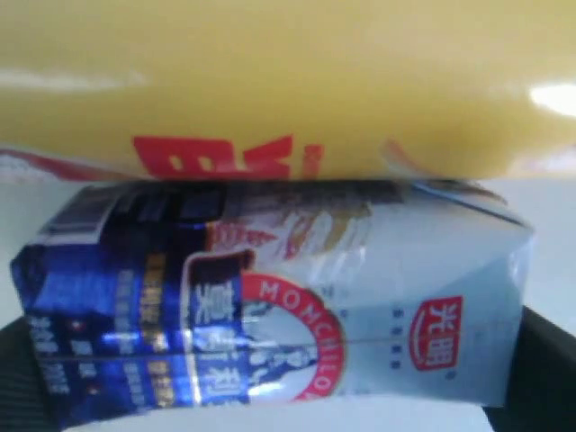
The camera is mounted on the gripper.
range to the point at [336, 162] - 0.071 m
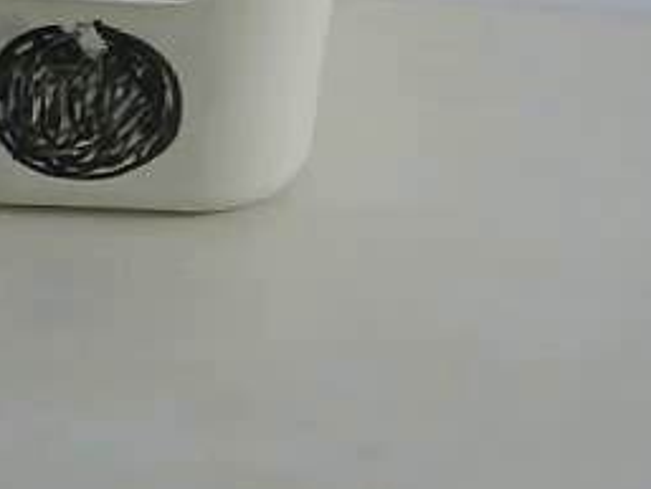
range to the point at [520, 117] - 0.568 m
